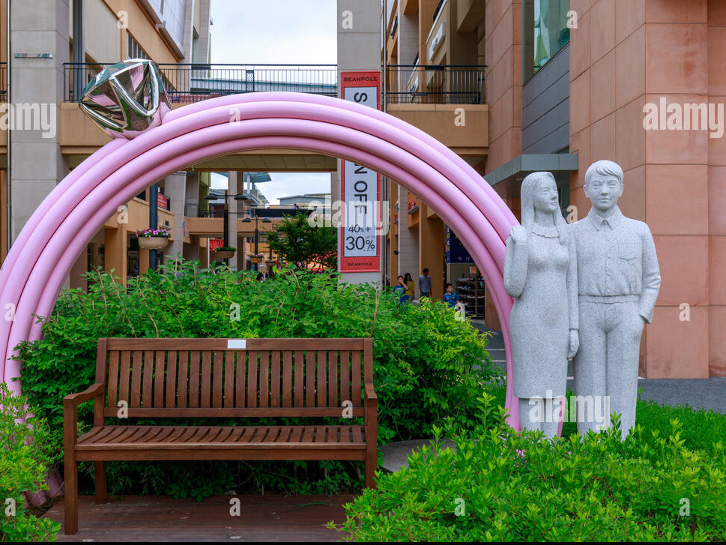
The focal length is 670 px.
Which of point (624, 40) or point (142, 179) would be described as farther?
point (624, 40)

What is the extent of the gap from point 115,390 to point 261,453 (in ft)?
4.35

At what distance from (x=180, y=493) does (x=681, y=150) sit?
8.31m

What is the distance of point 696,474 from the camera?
2.94 metres

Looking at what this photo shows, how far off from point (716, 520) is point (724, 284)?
8.31 m

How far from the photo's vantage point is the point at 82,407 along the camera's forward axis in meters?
5.07

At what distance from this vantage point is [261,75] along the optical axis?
63.9 feet

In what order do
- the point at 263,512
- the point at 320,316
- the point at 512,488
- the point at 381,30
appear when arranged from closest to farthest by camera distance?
the point at 512,488
the point at 263,512
the point at 320,316
the point at 381,30

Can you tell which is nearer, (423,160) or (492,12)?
(423,160)

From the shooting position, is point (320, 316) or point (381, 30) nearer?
point (320, 316)

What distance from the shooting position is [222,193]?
69712 mm

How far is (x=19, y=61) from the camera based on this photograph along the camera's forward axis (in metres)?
15.9

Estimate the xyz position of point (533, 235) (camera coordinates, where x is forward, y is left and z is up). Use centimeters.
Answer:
(458, -115, 25)

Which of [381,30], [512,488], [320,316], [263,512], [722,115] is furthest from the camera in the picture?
[381,30]

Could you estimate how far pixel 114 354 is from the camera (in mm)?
4921

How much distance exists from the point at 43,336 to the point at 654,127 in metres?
8.38

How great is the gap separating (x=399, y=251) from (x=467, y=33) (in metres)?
12.4

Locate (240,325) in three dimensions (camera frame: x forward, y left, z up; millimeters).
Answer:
(5379, 982, -423)

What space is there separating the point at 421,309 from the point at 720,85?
21.8 feet

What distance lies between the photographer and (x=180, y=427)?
4.75 meters

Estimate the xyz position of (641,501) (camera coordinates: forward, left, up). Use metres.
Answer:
(2.82, -1.14, -0.94)

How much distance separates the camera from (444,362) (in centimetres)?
568

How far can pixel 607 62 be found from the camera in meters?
10.9
